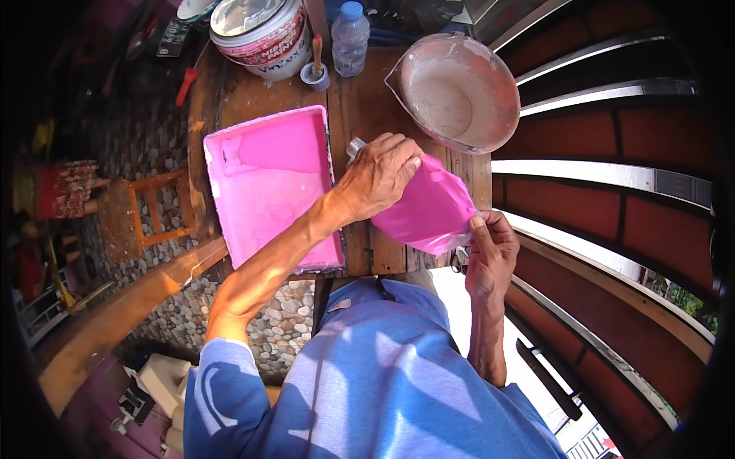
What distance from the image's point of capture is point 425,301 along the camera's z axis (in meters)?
0.501

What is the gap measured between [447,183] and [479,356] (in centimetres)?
25.5

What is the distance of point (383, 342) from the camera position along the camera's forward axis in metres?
0.295

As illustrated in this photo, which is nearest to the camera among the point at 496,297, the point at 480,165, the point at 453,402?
the point at 453,402

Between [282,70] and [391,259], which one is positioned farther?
[391,259]

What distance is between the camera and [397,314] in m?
0.352

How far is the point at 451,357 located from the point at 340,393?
0.158m

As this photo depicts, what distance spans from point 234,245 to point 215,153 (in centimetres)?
22.5

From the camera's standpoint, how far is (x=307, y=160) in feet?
1.564

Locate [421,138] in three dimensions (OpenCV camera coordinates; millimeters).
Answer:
(119, -218, 494)

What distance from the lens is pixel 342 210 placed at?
0.258 m

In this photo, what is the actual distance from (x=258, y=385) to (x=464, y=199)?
0.305 metres

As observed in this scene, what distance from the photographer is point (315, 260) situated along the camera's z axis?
53.0 centimetres

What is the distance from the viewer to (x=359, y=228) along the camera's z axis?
1.793 feet

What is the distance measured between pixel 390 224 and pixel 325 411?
1.040 ft

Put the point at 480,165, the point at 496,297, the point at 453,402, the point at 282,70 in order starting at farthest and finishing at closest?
the point at 480,165
the point at 282,70
the point at 496,297
the point at 453,402

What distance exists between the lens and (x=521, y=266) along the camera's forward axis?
0.267 m

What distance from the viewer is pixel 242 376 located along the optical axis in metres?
0.179

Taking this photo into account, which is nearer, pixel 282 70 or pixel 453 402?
pixel 453 402

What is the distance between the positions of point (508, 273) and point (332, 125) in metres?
0.455

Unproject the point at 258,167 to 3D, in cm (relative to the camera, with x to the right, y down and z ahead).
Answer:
(-25.0, -15.4, 47.9)

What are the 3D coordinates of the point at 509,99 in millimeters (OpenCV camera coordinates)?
(280, -269, 350)
